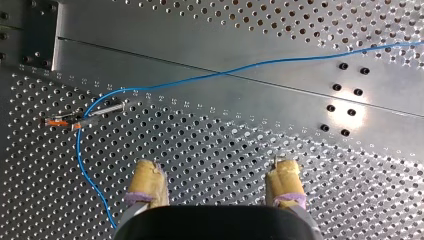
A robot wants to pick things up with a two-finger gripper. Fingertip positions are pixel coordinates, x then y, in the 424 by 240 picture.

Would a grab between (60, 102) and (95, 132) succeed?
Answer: Yes

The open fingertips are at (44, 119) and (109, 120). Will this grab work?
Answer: Yes

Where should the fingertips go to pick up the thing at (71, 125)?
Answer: [[79, 104], [96, 132]]

